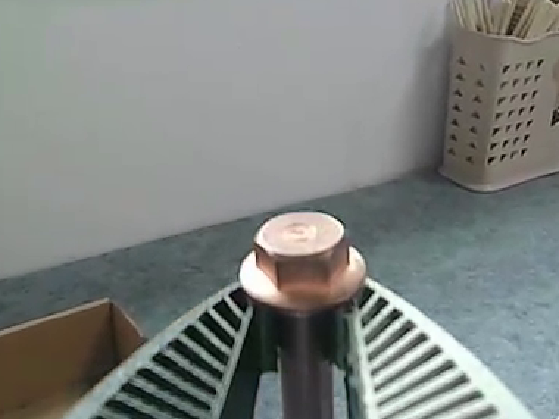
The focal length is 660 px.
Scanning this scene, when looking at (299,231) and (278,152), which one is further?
(278,152)

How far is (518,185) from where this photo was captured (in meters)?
0.695

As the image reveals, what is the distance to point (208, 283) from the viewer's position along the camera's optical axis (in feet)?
1.679

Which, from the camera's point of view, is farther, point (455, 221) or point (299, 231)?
point (455, 221)

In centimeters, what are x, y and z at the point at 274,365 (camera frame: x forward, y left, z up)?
(12.6, 0.1, -2.9)

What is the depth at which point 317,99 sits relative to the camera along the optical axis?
1.966 feet

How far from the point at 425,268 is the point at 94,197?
0.269 meters

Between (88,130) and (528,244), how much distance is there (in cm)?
38.1

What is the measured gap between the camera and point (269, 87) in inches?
22.30

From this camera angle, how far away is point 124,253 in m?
0.547

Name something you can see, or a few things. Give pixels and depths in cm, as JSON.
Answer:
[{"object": "bolt", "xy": [303, 253], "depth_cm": 11.3}]

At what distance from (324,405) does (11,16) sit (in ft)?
1.293

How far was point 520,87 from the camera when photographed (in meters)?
0.635

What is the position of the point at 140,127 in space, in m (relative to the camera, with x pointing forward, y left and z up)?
(0.519, 0.108, 0.064)

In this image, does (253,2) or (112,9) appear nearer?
(112,9)

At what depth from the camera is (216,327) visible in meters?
0.115

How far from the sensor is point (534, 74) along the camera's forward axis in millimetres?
639

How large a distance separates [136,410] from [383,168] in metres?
0.603
